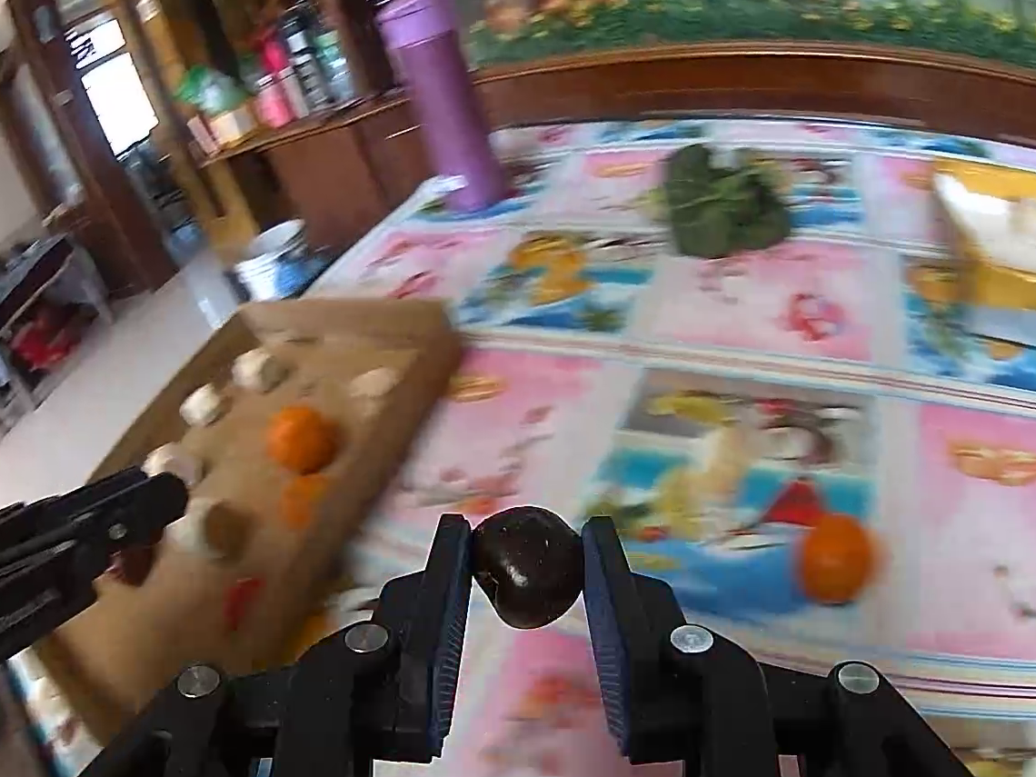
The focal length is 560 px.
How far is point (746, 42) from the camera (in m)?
0.972
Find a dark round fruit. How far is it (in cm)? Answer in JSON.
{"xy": [529, 563], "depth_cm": 10.9}
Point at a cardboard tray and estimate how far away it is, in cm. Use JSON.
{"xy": [347, 341], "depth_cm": 37.9}
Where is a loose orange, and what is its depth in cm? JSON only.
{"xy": [835, 556], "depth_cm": 16.5}
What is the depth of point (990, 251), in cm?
28.8
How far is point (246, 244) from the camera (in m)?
2.069
